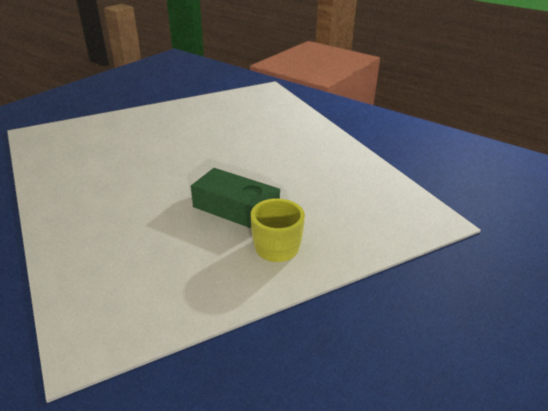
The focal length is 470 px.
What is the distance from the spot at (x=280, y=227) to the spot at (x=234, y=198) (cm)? 5.6
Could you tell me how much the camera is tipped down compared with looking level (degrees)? 36
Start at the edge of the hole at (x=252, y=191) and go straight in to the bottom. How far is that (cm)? 0.3
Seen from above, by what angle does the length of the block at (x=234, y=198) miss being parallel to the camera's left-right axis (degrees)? 29
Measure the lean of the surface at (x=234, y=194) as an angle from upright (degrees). 89
